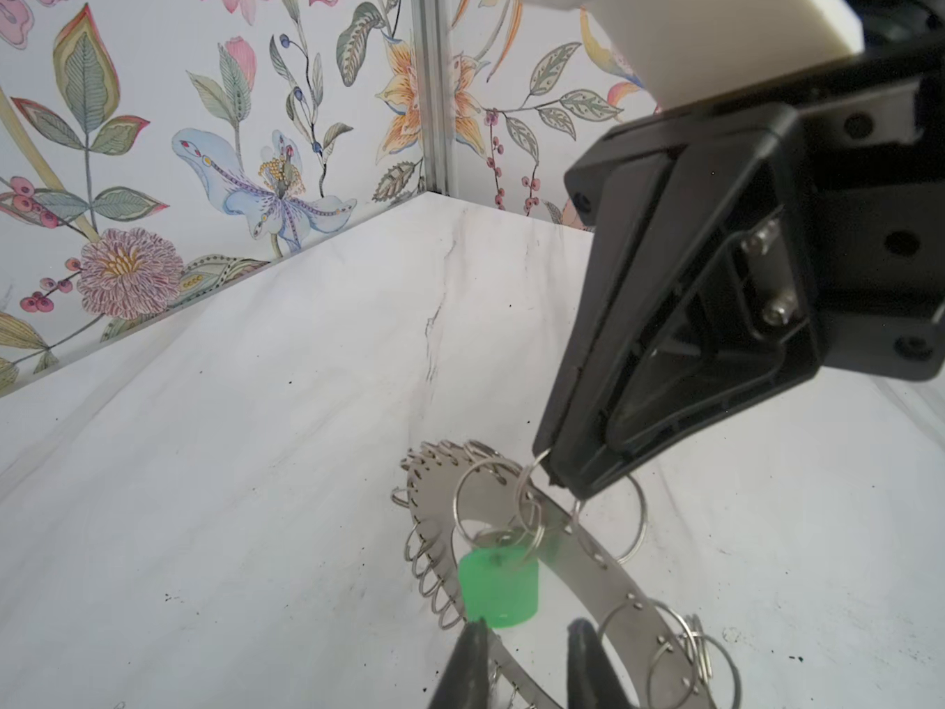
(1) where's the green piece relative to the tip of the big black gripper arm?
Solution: below the tip
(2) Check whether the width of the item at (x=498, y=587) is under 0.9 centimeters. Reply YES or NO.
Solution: NO.
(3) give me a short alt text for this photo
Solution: A black robot gripper works over a pale tabletop with floral-patterned walls behind it.
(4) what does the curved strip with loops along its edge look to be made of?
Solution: It looks like it's made of grey metal.
